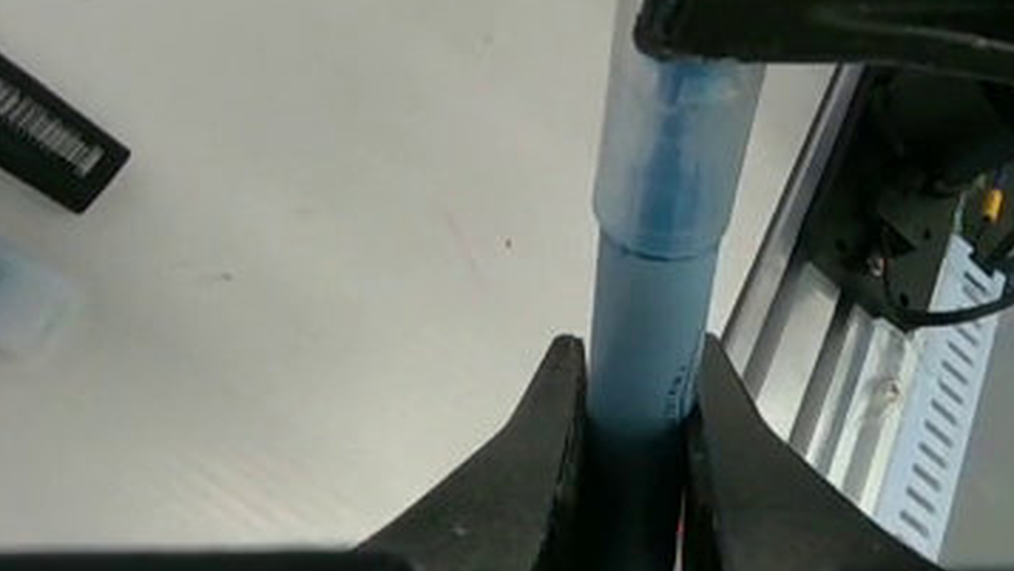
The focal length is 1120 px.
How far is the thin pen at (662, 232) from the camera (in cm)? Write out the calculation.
True size ~ 1.2 cm
Opposite edges: (598, 226), (723, 238)
Size in pixels = sqrt((723 - 598)**2 + (238 - 226)**2) = 126 px
Distance = focal length * true size / size in pixels = 1120 * 1.2 / 126 = 10.7 cm
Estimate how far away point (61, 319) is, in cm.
29.8
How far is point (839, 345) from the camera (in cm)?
46.6
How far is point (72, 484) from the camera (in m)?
0.289
